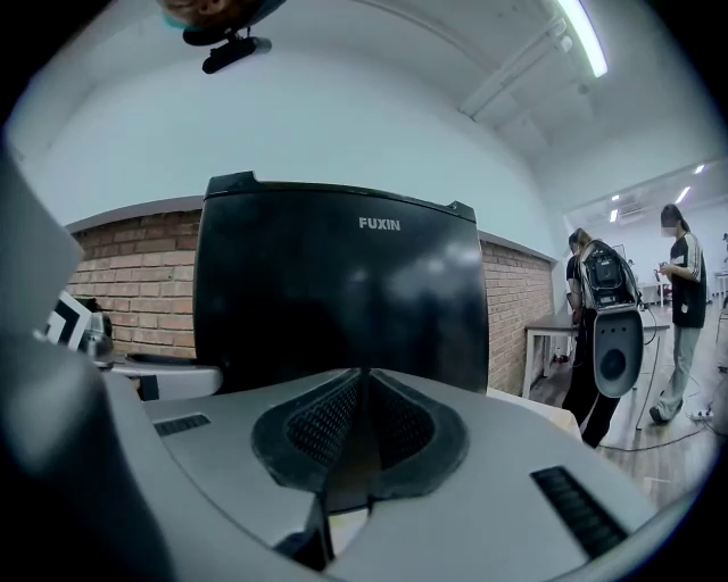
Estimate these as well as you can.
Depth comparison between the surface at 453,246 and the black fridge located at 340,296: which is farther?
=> surface at 453,246
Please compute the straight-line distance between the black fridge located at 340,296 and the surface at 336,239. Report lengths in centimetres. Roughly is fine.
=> 6
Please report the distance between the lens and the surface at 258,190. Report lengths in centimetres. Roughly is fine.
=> 16
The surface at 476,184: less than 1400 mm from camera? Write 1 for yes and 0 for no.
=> 1
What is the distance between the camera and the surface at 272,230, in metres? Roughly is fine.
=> 0.16
